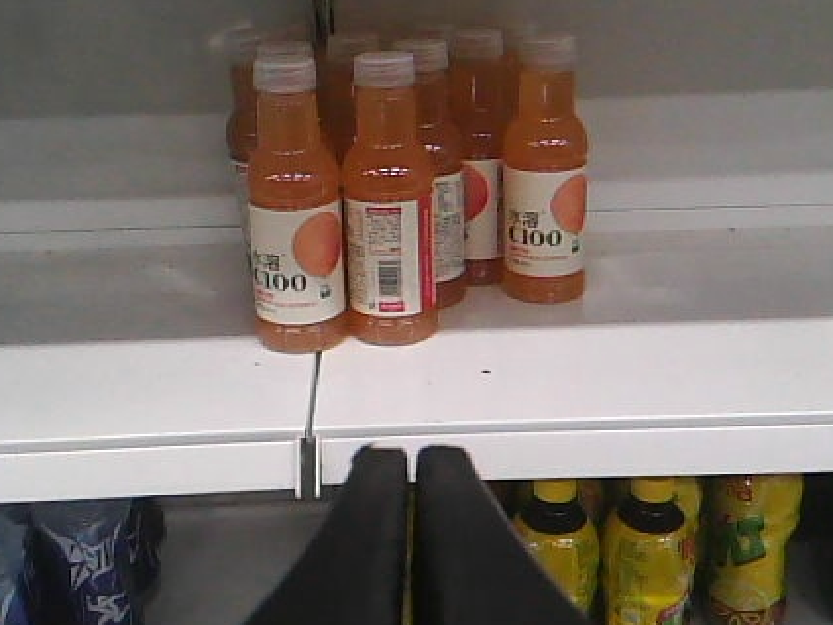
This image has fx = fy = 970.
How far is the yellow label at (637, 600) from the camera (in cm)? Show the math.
Actual size ≈ 5.3 cm
Edges: (608, 598), (684, 604)
Size in the image = sqrt((684 - 608)^2 + (604 - 598)^2) = 76 px
Depth = focal length * actual size / size in the image = 970 * 5.3 / 76 = 67.6 cm
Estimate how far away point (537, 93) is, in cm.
69.7
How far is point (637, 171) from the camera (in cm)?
87.7
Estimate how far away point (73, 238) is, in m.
0.877
